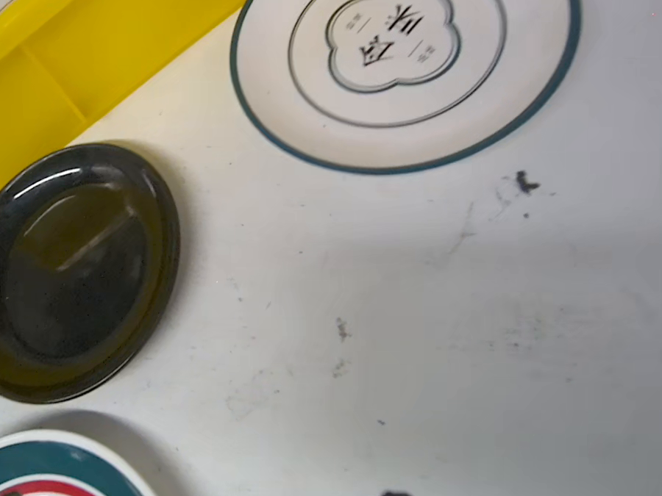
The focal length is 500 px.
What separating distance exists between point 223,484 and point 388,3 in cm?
27.4

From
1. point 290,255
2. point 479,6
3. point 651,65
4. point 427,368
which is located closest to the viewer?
point 427,368

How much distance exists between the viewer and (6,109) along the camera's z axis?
0.257 metres

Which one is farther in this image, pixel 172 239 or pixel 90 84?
pixel 90 84

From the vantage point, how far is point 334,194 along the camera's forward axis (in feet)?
0.917

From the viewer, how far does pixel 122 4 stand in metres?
0.270

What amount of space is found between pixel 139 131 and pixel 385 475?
0.235 metres

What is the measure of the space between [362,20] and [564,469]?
0.242m

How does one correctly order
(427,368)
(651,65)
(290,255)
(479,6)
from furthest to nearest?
(479,6) → (651,65) → (290,255) → (427,368)

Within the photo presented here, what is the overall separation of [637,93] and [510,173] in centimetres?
6.8

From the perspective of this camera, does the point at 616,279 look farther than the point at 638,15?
No

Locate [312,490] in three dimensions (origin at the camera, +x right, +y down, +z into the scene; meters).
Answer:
(-0.010, 0.100, 0.227)

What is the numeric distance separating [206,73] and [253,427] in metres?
0.213

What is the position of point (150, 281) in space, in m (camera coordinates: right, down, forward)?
(-0.097, 0.017, 0.252)

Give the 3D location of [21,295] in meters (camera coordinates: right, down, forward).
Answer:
(-0.188, 0.028, 0.268)

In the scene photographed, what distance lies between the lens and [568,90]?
288 millimetres

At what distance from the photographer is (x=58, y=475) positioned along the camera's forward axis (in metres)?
0.225

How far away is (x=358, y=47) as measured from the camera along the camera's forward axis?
0.312 m

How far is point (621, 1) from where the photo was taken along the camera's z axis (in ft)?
1.001

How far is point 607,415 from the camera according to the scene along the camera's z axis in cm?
23.3

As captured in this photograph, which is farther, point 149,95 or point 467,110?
point 149,95

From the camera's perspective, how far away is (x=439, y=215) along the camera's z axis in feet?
0.883

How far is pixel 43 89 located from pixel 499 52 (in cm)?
26.1
